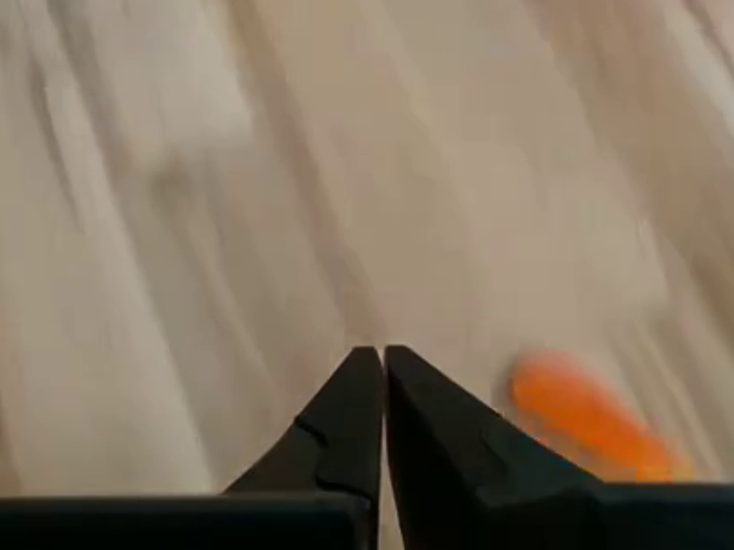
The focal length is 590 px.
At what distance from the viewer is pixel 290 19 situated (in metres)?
0.18

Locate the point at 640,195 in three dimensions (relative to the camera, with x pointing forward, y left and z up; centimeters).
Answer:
(17.3, -7.8, 2.3)

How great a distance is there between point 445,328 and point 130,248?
89 mm

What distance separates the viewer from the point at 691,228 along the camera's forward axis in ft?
0.56

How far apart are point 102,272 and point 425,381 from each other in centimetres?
10.7

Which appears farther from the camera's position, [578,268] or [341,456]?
[578,268]

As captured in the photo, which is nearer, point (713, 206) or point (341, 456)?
point (341, 456)

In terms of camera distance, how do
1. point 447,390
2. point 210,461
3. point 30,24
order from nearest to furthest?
point 447,390 → point 210,461 → point 30,24

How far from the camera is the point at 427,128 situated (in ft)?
0.57

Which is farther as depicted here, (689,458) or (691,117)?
(691,117)

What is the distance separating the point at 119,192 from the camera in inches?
6.36

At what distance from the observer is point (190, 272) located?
15.8 centimetres

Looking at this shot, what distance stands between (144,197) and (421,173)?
79mm

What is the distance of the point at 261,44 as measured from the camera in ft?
0.58

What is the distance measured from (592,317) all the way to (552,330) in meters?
0.01

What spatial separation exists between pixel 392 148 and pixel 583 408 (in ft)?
0.29

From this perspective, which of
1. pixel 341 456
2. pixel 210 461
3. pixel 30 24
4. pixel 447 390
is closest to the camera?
pixel 341 456

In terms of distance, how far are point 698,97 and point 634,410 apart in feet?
0.32

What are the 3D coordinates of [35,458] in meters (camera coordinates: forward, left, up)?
(0.144, 0.085, -0.047)

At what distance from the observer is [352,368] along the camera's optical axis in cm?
9.3

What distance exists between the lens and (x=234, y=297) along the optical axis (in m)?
0.16

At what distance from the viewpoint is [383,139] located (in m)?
0.17

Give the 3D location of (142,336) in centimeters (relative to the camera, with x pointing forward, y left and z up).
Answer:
(15.3, 6.0, -1.6)
